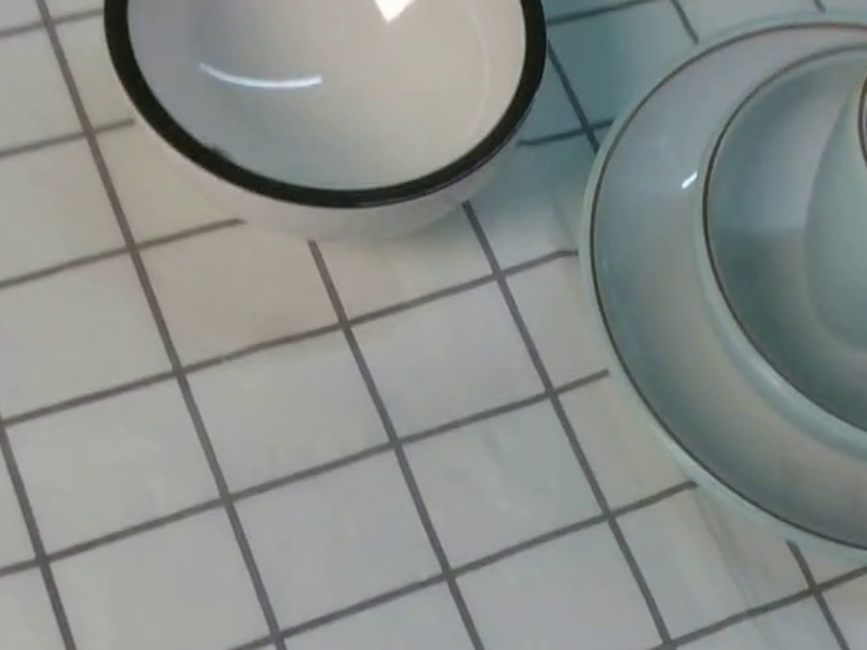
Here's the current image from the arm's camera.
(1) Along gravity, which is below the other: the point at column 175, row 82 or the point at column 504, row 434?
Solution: point at column 504, row 434
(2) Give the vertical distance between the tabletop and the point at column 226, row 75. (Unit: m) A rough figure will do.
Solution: 0.03
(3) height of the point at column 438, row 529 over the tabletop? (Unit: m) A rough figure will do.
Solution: 0.00
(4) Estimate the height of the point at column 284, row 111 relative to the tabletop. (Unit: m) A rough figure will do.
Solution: 0.02
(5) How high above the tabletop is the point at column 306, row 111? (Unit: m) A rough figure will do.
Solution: 0.02
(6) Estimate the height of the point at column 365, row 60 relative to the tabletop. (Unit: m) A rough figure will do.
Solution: 0.02
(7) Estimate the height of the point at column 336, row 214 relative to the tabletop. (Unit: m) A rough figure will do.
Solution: 0.05
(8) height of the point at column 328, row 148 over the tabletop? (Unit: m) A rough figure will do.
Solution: 0.02
